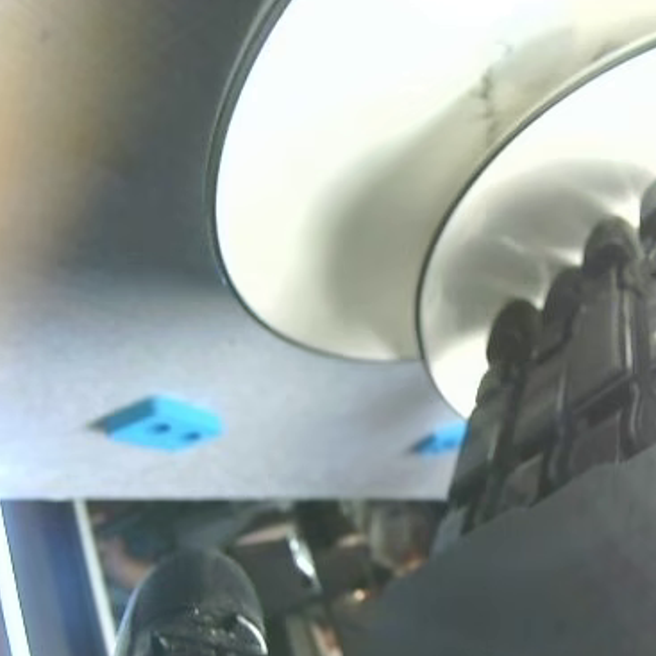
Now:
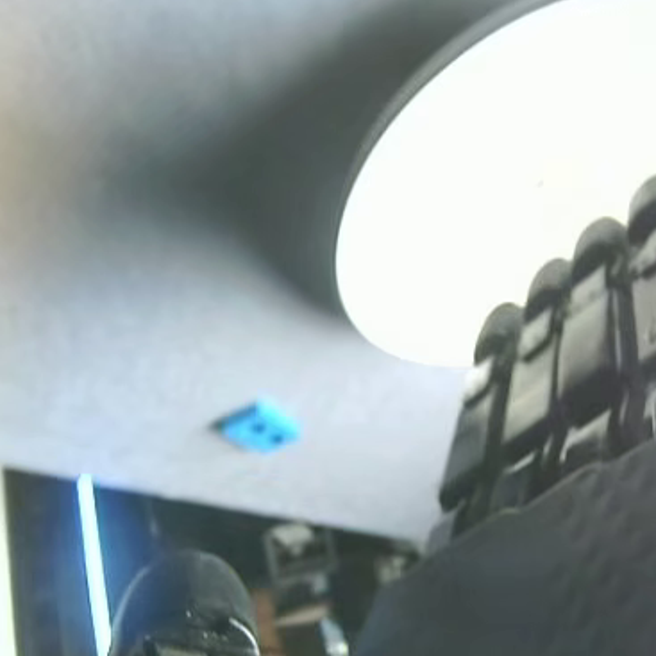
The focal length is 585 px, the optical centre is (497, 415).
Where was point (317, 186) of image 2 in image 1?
[190, 98]
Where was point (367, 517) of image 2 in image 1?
[323, 487]
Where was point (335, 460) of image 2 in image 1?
[277, 443]
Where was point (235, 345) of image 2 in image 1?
[100, 337]
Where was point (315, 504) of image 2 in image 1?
[258, 484]
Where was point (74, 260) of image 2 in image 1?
out of view
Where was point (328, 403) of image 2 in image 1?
[258, 389]
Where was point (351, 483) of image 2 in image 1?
[300, 461]
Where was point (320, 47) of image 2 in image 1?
out of view
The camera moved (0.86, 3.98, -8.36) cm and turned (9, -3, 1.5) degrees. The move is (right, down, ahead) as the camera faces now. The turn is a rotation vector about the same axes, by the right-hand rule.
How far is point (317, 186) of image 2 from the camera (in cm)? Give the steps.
In image 1: (190, 98)
Lens distortion: small
Corrected for the turn = (190, 98) rotated by (-9, 3, -1.5) degrees = (240, 221)
Disparity in x = 240 − 317 = -77 px
Pixels from centre = 240 − 497 = -257 px
Depth = (focal length × move right − pixels from centre × move ahead) ÷ disparity = (585 × 0.86 − (-257) × (-8.36)) ÷ (-77) = (503.1 − 2148.52) ÷ (-77) = -1645.42 ÷ (-77) = 21.4 cm
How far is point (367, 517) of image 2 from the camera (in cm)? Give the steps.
In image 1: (323, 487)
Lens distortion: small
Corrected for the turn = (323, 487) rotated by (-9, 3, -1.5) degrees = (354, 585)
Disparity in y = 585 − 517 = 68 px
Pixels from centre = 585 − 415 = 170 px
Depth = (focal length × move down − pixels from centre × move ahead) ÷ disparity = (585 × 3.98 − 170 × (-8.36)) ÷ 68 = (2328.3 − (-1421.2)) ÷ 68 = 3749.5 ÷ 68 = 55.1 cm
